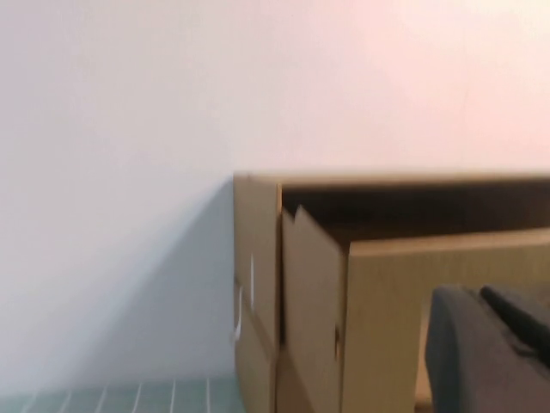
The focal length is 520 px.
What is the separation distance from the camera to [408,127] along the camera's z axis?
23.38 inches

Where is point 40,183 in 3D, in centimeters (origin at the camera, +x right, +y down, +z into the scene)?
(-24.2, -3.1, 55.5)

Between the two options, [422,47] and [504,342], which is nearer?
[504,342]

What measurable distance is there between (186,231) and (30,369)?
23.3 centimetres

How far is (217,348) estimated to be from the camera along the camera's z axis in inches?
24.20

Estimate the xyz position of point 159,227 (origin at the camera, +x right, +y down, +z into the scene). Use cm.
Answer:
(-12.3, 1.6, 58.0)

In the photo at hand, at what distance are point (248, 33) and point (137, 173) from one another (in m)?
0.190

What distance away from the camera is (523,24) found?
0.586m

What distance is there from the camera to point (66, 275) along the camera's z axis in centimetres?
57.7

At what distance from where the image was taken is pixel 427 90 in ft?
1.930

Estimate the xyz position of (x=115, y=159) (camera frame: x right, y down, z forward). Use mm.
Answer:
(-165, -58, 560)

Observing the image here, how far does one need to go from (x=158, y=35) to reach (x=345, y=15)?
199mm

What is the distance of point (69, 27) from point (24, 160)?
0.143 meters

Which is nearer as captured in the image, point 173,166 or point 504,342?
point 504,342

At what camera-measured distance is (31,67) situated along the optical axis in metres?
0.531

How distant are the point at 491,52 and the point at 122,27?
402 millimetres

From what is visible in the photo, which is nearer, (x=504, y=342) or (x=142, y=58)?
(x=504, y=342)

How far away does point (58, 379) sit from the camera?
1.956 feet

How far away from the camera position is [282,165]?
0.584 m

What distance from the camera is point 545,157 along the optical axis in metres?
0.624

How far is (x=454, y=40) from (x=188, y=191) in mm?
338
